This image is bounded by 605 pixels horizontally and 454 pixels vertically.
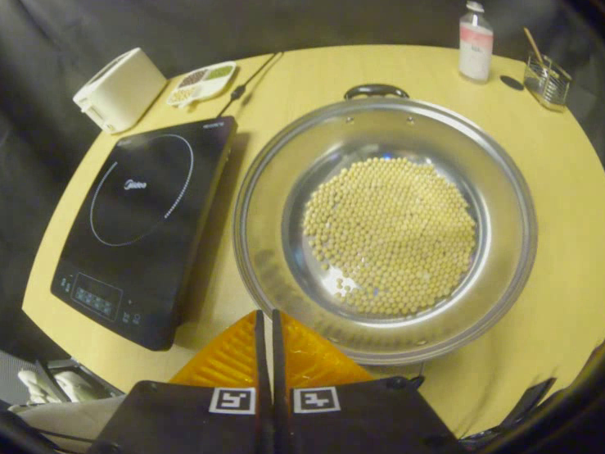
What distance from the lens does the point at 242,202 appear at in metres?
0.244

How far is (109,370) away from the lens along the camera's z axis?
23.9 centimetres

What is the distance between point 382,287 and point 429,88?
39.0 centimetres

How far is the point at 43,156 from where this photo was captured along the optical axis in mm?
504

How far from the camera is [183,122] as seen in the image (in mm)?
438

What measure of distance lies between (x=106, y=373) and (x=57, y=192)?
72.5 cm

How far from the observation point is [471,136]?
0.767 ft

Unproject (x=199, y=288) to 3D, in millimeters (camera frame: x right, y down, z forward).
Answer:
(-119, 85, 285)

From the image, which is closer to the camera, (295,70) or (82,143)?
(295,70)

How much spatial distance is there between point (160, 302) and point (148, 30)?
0.689 m

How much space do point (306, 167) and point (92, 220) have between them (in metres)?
0.311

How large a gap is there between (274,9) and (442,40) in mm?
395

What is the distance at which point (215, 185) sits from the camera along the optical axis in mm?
300

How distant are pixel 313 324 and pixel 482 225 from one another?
21.3 centimetres

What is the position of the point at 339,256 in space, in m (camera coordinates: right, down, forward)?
(0.040, 0.036, 0.278)

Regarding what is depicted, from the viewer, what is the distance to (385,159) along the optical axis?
1.013ft

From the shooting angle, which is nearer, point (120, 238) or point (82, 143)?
point (120, 238)

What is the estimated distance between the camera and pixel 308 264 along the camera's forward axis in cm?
27.7

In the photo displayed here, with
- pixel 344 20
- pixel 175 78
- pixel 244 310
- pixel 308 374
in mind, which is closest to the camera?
pixel 308 374

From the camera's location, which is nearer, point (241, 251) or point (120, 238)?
point (241, 251)

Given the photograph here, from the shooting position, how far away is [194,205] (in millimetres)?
278

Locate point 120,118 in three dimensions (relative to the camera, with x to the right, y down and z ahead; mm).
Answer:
(-396, -271, 431)

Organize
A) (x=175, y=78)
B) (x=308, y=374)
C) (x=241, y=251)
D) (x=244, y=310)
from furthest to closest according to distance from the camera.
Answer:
(x=175, y=78) > (x=244, y=310) > (x=241, y=251) > (x=308, y=374)
